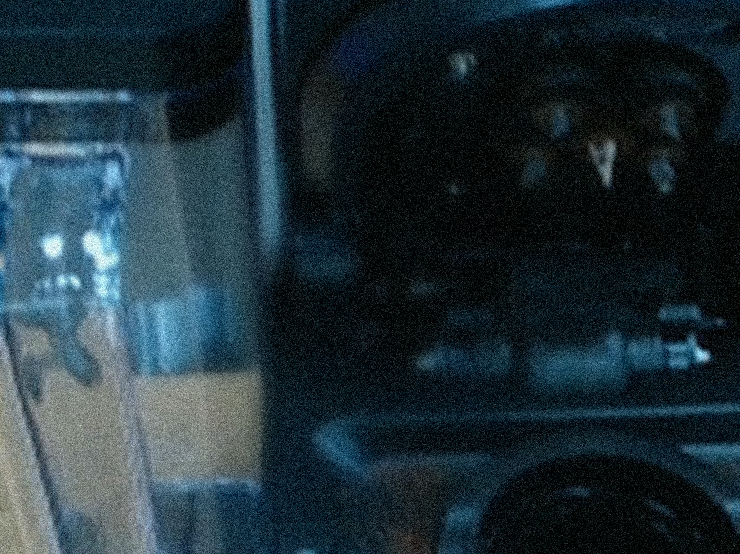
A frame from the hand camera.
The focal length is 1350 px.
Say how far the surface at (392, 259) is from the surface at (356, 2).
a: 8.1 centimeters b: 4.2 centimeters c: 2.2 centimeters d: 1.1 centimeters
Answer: a
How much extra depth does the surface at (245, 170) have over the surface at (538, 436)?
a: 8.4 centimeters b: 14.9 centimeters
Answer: a
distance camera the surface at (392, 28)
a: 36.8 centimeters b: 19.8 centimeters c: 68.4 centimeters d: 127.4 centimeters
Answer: b
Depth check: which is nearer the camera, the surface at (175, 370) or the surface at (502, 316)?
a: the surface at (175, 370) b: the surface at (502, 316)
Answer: b
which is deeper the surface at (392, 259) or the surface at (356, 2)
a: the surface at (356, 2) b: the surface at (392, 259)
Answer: b
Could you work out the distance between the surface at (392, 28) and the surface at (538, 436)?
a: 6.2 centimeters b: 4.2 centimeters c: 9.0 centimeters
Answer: c
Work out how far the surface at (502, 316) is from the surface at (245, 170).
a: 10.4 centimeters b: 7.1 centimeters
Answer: a
